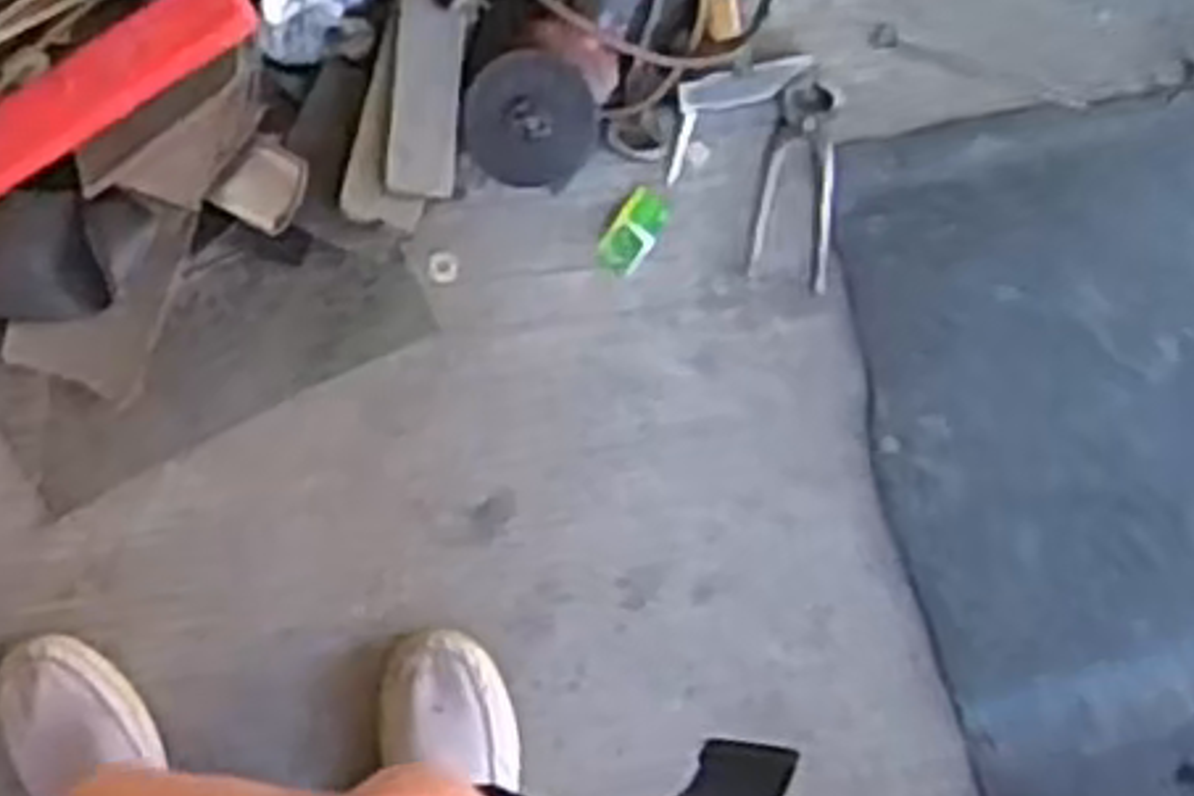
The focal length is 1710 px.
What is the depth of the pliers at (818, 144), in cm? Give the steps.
Edge pixels: (788, 80), (755, 274)
Real size parallel to the image plane ≈ 15.4 cm
Apparent size = sqrt((788 - 755)^2 + (274 - 80)^2) = 197 px
Distance = focal length * real size / apparent size = 1710 * 15.4 / 197 = 133.7 cm
